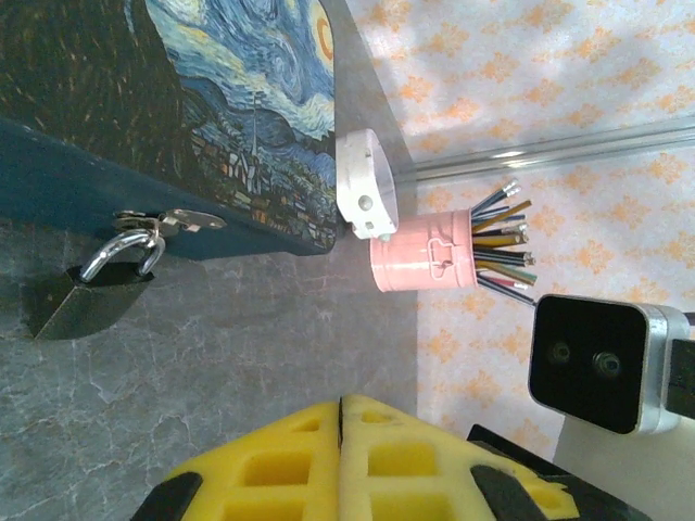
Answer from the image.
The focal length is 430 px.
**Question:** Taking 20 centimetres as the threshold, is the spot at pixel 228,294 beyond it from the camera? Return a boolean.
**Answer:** True

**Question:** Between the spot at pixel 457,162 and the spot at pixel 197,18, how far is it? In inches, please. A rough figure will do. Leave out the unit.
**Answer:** 29

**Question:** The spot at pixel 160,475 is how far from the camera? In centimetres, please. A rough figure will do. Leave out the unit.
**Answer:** 19

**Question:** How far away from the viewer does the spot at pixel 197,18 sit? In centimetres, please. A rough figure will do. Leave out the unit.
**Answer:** 12

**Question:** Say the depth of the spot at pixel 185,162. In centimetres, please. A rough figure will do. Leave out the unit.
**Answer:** 11

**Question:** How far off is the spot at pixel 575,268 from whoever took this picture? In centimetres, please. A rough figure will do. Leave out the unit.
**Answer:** 69

